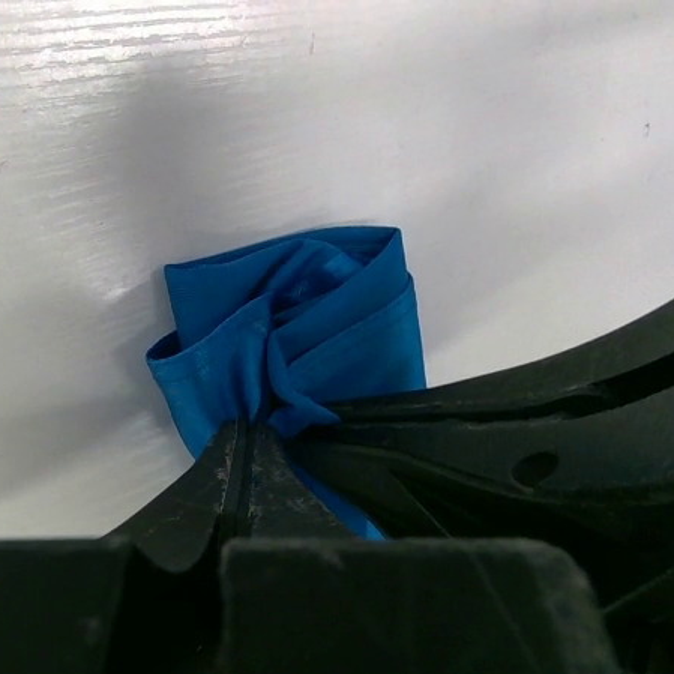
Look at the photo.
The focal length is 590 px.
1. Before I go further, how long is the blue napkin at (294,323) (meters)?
0.078 m
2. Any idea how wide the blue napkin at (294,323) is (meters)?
0.050 m
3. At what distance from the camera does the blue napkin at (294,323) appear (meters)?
0.156 m
